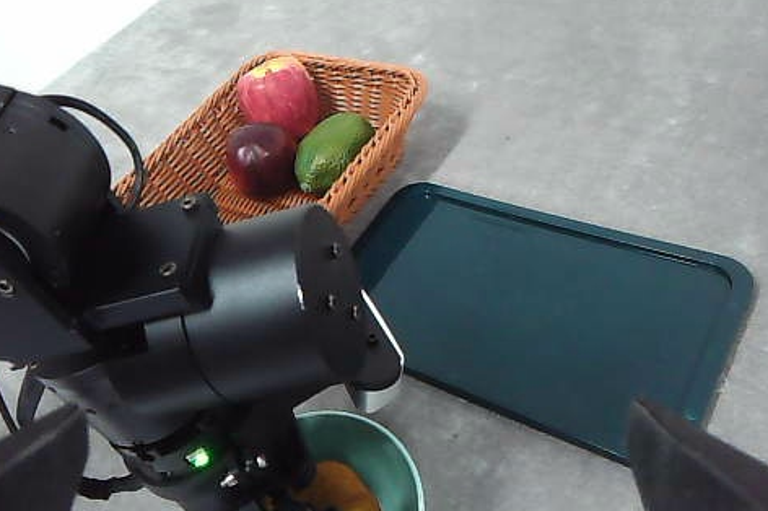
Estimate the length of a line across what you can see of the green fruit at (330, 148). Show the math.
Actual span ≈ 7.4 cm
Edge pixels: (298, 181), (361, 118)
Apparent span = √((361 - 298)² + (181 - 118)²) = 89 px
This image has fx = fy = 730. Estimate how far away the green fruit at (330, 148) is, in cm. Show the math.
Distance from the camera = focal length · actual span / apparent span = 730 · 7.4 / 89 = 60.7 cm
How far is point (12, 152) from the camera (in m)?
0.22
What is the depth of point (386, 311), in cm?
52.0
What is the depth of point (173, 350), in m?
0.25
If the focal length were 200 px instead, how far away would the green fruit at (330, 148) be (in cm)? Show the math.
Distance from the camera = focal length · actual span / apparent span = 200 · 7.4 / 89 = 16.6 cm
